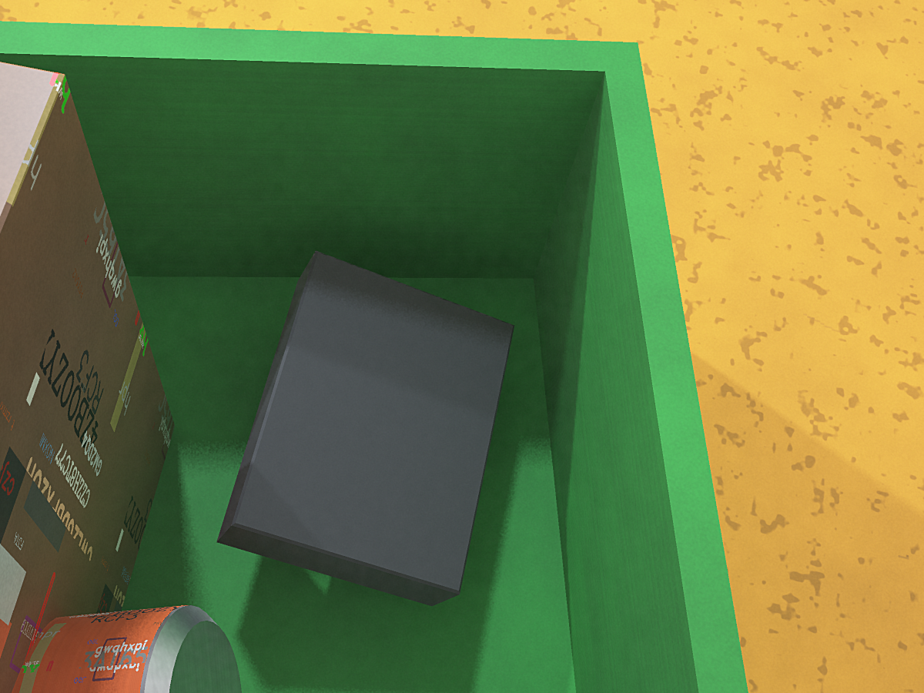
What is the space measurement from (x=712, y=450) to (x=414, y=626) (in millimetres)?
125

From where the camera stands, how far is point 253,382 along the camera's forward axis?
0.380 m

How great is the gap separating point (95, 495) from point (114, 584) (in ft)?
0.166

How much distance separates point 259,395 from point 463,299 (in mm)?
82

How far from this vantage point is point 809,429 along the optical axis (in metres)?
0.400

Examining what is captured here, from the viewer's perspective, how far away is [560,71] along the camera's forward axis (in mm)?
307

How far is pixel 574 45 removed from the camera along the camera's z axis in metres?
0.311

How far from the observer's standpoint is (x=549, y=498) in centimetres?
37.3

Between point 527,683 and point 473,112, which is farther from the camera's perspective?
point 527,683

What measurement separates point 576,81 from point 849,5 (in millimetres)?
251

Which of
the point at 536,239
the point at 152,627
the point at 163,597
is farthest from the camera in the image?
the point at 536,239

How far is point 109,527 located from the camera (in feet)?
1.008

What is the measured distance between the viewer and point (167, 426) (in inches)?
14.07

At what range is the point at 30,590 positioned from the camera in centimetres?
24.7

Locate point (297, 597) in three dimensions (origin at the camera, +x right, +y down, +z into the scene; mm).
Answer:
(-52, 80, 349)

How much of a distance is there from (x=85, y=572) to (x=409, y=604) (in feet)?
0.348

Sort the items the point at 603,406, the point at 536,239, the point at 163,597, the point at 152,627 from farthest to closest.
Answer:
the point at 536,239, the point at 163,597, the point at 603,406, the point at 152,627

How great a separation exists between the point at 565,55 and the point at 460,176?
0.058 m

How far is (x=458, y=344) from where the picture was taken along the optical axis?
0.347 m

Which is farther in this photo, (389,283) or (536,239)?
(536,239)

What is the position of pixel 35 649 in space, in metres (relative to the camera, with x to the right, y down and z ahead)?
(-0.099, 0.071, 0.255)

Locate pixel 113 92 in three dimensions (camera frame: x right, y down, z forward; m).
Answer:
(-0.097, -0.071, 0.303)

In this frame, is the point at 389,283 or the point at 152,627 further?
the point at 389,283
